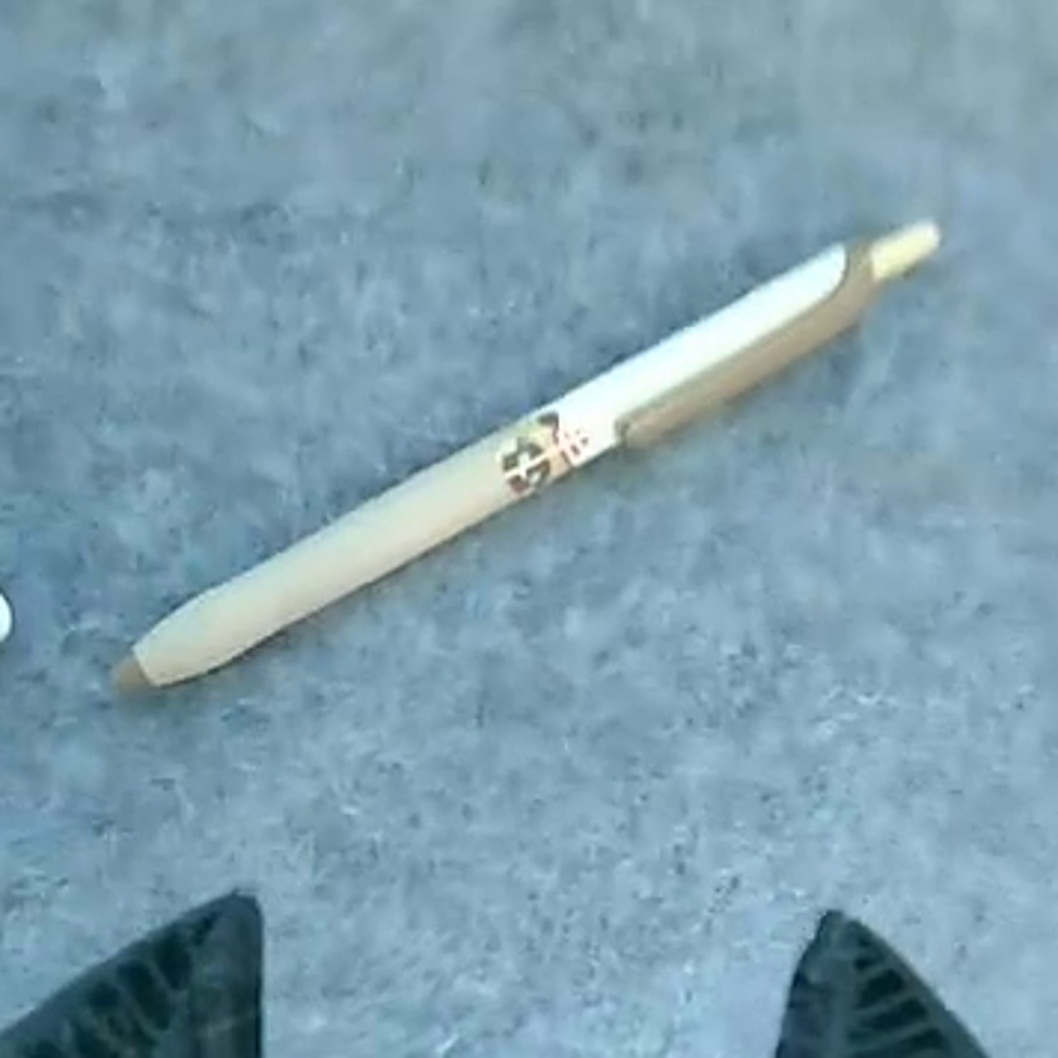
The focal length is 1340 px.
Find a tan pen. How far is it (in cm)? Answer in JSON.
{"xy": [812, 304], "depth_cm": 20.7}
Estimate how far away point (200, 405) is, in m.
0.214
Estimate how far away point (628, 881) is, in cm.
21.9
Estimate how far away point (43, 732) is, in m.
0.216
